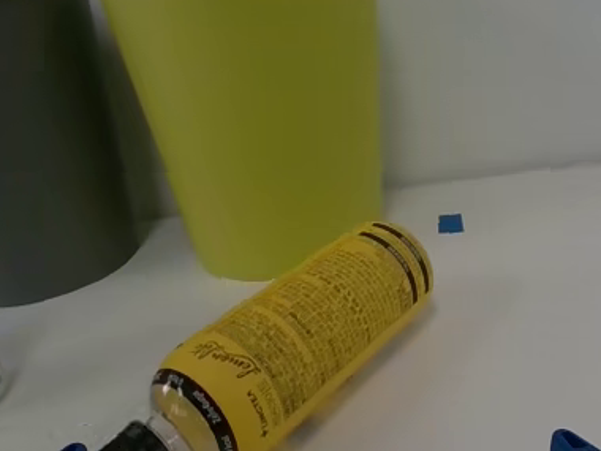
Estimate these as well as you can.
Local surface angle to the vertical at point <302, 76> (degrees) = 8
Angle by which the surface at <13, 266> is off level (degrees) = 84
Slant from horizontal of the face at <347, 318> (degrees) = 63
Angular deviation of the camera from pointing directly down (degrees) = 69
